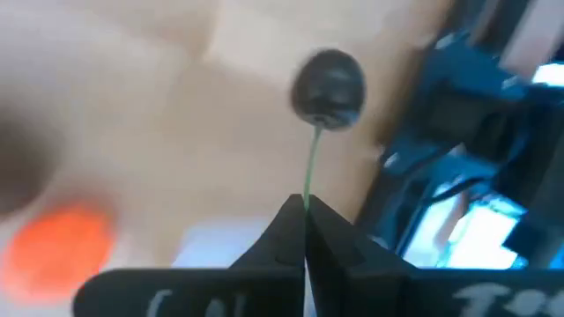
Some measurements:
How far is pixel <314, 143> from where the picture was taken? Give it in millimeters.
About 238 mm
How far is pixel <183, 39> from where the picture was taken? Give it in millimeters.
About 178 mm
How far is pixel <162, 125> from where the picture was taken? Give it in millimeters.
About 191 mm
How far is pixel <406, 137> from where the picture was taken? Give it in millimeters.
About 249 mm
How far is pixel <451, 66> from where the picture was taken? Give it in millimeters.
About 241 mm
